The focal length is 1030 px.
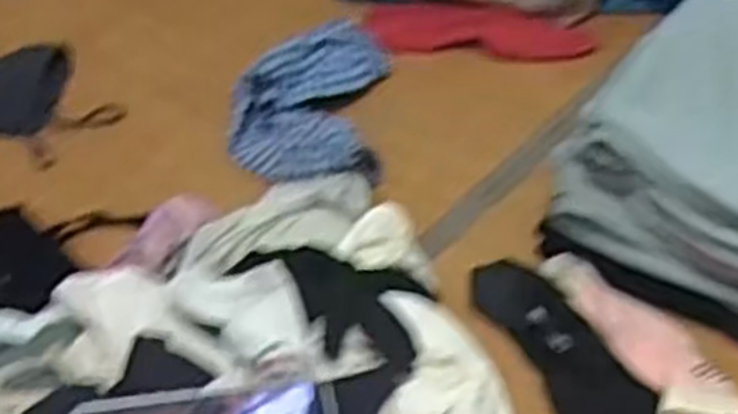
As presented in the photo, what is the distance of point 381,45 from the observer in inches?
41.97

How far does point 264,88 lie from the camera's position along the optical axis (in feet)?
3.24

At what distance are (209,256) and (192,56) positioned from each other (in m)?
0.41

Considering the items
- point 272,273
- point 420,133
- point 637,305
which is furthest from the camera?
point 420,133

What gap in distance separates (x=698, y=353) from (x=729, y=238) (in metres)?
0.09

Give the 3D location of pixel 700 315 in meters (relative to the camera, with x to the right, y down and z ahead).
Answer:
(0.253, 0.083, 0.792)

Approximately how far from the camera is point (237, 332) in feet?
2.25

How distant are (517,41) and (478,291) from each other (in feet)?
1.12

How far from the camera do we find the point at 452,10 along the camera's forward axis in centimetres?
110.3

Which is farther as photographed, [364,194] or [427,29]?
[427,29]

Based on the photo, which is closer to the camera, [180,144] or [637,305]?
[637,305]

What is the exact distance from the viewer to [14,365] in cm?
76.1

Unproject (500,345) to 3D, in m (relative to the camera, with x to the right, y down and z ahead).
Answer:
(0.099, 0.105, 0.779)

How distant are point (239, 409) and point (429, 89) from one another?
0.49m

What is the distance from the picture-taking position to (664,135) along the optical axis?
75.5cm

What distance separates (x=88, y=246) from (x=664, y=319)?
1.590 feet

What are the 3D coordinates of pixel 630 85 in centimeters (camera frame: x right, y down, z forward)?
(19.9, -9.2, 79.1)

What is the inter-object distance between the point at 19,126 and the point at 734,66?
0.68 metres

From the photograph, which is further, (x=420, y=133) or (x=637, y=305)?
(x=420, y=133)

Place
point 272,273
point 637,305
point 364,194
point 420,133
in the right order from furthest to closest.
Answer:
point 420,133 → point 364,194 → point 637,305 → point 272,273

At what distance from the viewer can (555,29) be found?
3.528 ft

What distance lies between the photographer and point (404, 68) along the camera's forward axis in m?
1.05

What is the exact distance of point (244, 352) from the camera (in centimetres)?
68.3
